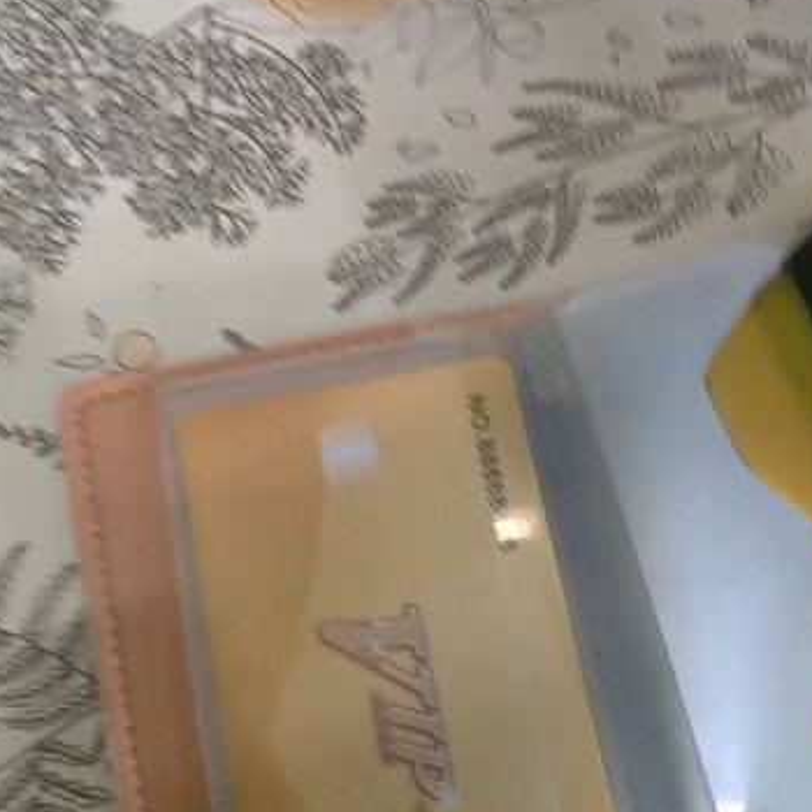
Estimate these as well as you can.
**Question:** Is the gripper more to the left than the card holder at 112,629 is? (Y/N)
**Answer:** N

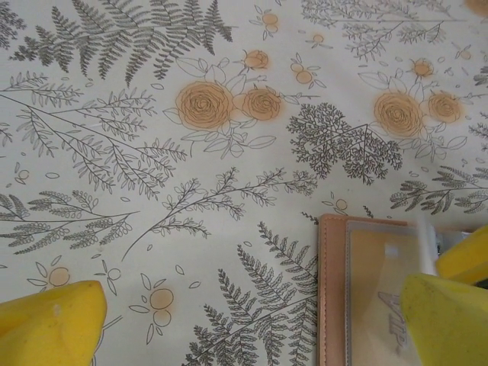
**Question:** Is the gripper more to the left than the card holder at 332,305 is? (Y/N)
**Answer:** Y

